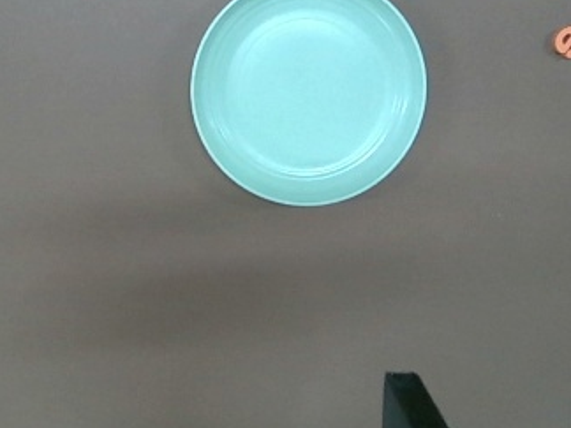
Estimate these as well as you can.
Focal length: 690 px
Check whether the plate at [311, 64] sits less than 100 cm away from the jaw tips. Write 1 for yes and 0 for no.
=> 1
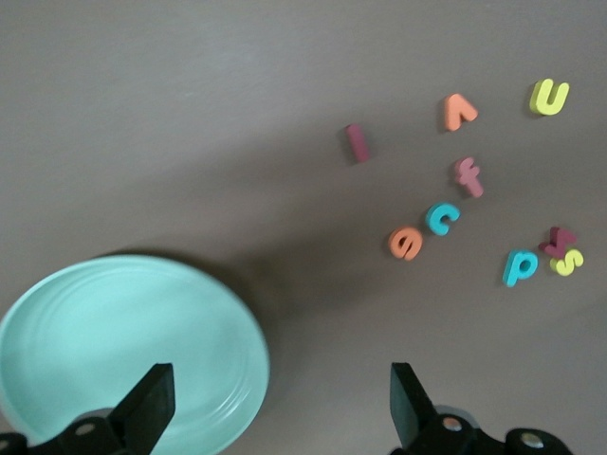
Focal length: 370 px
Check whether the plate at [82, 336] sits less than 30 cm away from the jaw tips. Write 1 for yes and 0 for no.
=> 1
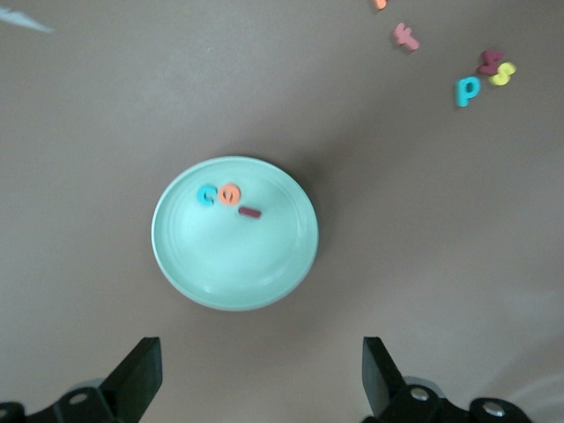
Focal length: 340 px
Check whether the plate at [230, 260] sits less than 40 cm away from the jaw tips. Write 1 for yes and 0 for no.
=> 1
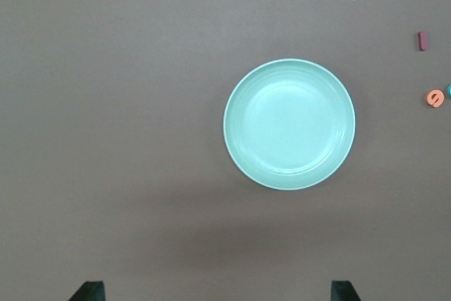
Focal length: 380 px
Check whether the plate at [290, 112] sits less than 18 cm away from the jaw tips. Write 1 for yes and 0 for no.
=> 0
